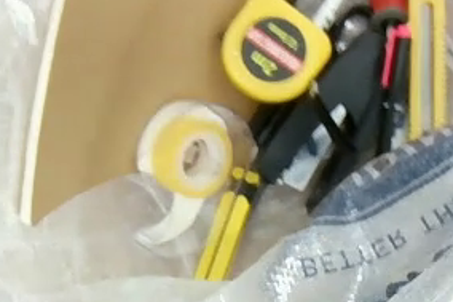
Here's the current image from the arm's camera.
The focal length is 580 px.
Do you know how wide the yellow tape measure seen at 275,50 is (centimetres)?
5.8 centimetres
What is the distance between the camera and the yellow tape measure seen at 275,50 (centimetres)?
32.6 centimetres
